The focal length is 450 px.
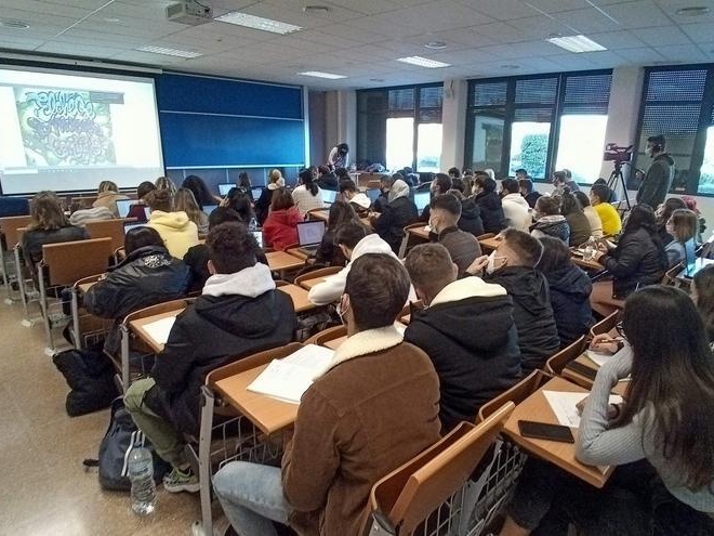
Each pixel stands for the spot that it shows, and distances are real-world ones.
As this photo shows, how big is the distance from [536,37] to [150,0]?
4423mm

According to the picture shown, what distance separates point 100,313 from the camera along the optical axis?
103 inches

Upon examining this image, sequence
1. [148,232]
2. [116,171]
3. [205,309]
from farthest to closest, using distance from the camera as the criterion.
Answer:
[116,171] > [148,232] > [205,309]

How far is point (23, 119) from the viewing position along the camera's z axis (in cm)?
791

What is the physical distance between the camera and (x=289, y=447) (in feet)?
4.34

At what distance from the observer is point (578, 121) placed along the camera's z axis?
8.31 m

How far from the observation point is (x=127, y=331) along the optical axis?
7.38 feet

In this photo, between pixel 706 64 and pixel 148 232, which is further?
pixel 706 64

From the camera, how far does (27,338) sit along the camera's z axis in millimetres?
3810

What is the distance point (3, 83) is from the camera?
7695mm

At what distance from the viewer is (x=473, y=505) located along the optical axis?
150 centimetres

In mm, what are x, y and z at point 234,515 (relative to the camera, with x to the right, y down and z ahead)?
(-431, 875, 1594)

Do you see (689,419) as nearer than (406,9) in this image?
Yes

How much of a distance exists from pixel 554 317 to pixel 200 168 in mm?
9760

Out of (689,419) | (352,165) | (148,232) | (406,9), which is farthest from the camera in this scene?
(352,165)

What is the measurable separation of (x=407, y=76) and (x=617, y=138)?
430 centimetres

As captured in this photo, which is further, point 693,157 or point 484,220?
point 693,157

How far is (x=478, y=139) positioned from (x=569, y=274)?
820 centimetres

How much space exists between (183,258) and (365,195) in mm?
3800

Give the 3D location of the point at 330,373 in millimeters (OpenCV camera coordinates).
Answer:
(-69, 282, 1202)

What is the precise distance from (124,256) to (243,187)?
3477 millimetres

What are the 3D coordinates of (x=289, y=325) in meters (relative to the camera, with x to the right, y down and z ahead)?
(-0.30, 0.26, 2.01)

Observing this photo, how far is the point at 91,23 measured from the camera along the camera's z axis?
5.53m
